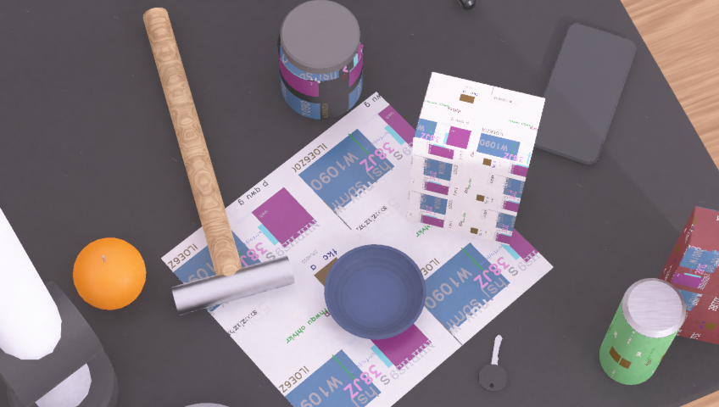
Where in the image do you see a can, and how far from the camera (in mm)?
[642, 331], 1237 mm

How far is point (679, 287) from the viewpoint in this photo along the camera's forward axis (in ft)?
4.197

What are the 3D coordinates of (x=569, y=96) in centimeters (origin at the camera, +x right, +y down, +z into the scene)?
(20.6, -10.5, 147.0)

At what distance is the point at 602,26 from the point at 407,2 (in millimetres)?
198

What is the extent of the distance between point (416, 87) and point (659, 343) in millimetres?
380

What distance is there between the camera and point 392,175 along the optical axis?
144.1 cm

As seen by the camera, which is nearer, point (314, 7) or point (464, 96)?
point (464, 96)

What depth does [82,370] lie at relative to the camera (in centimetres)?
127.8

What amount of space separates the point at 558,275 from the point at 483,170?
16.8 cm

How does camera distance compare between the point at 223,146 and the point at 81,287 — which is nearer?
the point at 81,287

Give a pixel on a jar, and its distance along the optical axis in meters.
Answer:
(320, 59), 1.378 meters

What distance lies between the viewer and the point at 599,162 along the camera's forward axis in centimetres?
144.9

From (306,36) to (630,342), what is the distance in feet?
1.338

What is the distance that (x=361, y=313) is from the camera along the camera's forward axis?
54.22 inches

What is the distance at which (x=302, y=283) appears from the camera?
1.394m

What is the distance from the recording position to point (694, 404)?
202.4cm

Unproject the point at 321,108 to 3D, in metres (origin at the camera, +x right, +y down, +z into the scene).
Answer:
(-0.036, -0.092, 1.439)

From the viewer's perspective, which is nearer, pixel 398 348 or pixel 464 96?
pixel 464 96

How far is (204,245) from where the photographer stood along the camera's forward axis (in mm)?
1409
